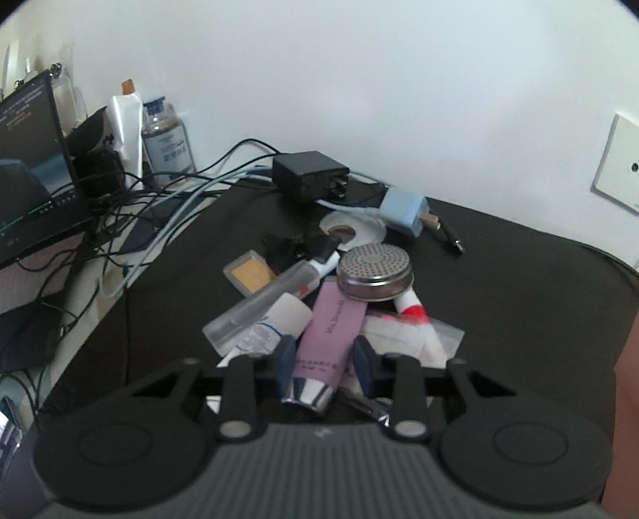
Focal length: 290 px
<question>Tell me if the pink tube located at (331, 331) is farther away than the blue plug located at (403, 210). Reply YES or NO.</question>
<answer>NO</answer>
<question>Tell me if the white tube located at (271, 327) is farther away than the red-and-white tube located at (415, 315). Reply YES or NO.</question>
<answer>NO</answer>
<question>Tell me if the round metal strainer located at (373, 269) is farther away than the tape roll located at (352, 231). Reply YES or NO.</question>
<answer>NO</answer>
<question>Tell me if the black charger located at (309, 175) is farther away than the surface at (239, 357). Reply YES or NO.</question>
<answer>YES</answer>
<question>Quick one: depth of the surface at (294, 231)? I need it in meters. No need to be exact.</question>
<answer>0.26</answer>
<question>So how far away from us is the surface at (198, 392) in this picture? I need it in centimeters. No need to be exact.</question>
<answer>8</answer>
